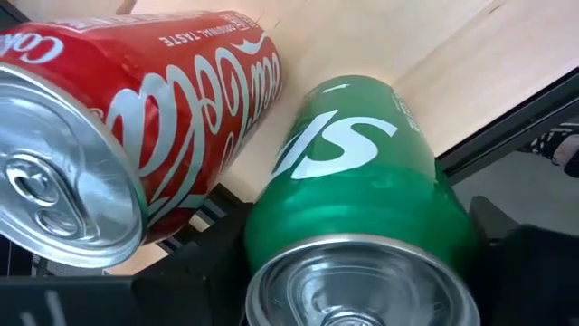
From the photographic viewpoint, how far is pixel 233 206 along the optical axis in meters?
0.205

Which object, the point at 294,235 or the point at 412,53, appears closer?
the point at 294,235

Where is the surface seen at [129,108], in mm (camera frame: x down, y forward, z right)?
(-12, 61, -34)

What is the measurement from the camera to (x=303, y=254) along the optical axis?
69mm

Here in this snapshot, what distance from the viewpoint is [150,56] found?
2.74 inches

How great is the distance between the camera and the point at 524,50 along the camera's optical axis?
13.4 cm

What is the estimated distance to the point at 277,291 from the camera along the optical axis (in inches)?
3.00

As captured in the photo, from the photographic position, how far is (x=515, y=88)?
0.468 ft

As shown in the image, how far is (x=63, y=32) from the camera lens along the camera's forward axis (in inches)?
2.43

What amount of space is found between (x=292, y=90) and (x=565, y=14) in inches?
4.95

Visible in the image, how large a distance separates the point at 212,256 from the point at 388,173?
0.154ft

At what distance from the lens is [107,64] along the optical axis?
0.060 m

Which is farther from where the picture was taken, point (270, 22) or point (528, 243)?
point (270, 22)

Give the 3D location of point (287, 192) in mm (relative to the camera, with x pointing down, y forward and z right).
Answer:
(7, 77, -1)

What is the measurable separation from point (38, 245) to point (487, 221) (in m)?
0.119

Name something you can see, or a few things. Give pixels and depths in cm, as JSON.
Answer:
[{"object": "green can", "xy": [353, 208], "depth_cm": 6.7}, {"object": "red can", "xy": [136, 119], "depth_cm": 6.2}]

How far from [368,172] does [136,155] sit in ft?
0.175

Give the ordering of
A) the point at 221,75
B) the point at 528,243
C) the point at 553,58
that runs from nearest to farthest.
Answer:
1. the point at 528,243
2. the point at 221,75
3. the point at 553,58
